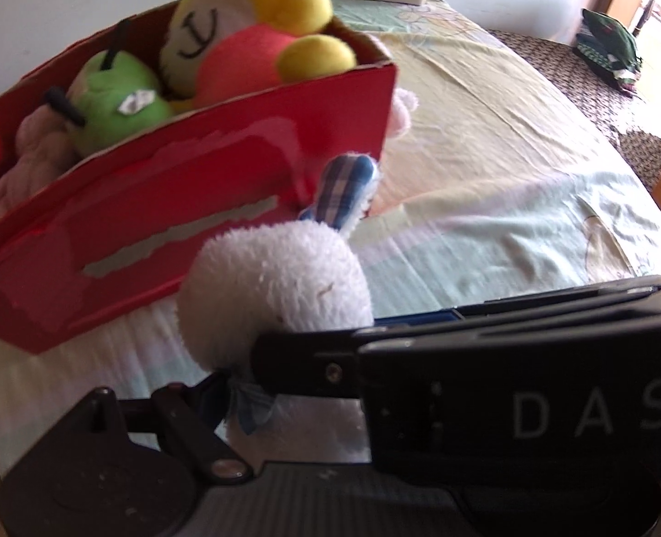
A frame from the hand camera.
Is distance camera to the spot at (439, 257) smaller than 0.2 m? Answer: No
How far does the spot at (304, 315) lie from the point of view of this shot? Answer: That's 9.3 cm.
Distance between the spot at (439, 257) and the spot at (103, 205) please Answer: Roughly 21.2 cm.
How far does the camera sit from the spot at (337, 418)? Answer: It's 10.0 cm away.
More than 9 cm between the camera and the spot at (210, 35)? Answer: Yes
